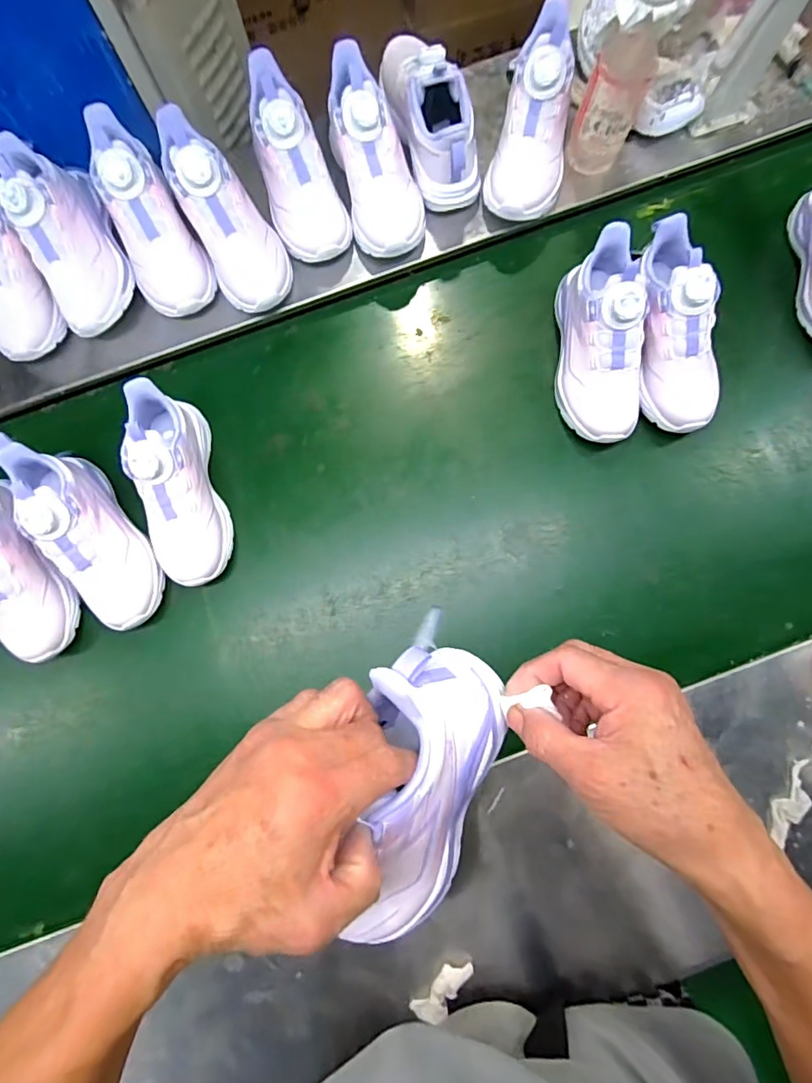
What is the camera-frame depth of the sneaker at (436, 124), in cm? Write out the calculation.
Edge pixels: (405, 34), (465, 207)
Physical size across the view: about 20.7 cm
Size in the image = sqrt((465 - 405)^2 + (207 - 34)^2) = 183 px
Focal length: about 510 px
Distance from the camera = focal length * physical size / size in the image = 510 * 20.7 / 183 = 57.7 cm
